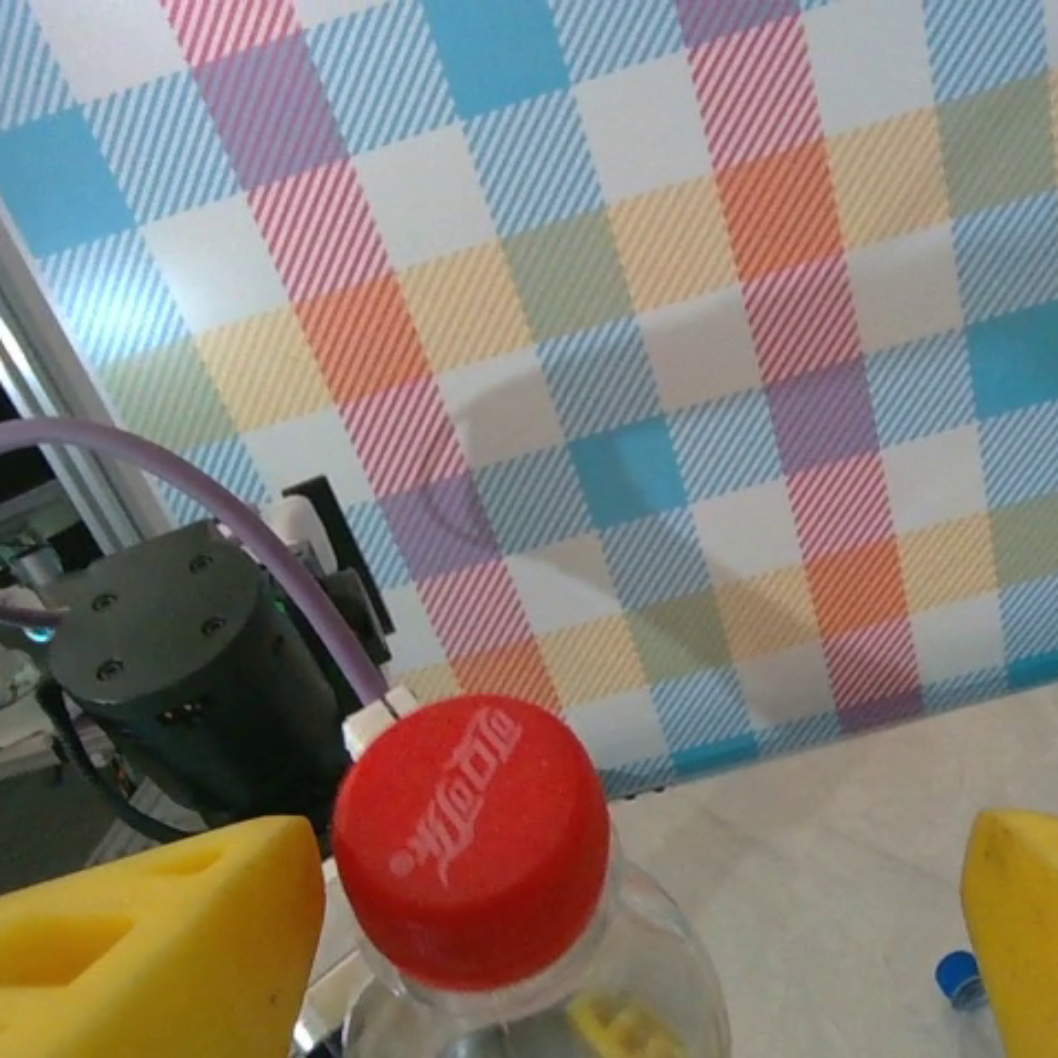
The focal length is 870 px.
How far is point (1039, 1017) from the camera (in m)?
0.078
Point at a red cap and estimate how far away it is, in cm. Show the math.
Position in the image: (472, 810)
Endpoints: (428, 706), (520, 980)
Size in pixels = √((520 - 428)² + (980 - 706)²) = 289 px
Actual size ≈ 3.0 cm
Depth = focal length × actual size / size in pixels = 870 × 3.0 / 289 = 9.0 cm
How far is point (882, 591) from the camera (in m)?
0.824
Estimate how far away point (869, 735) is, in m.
0.812
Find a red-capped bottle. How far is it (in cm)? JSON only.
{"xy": [521, 942], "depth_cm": 8.8}
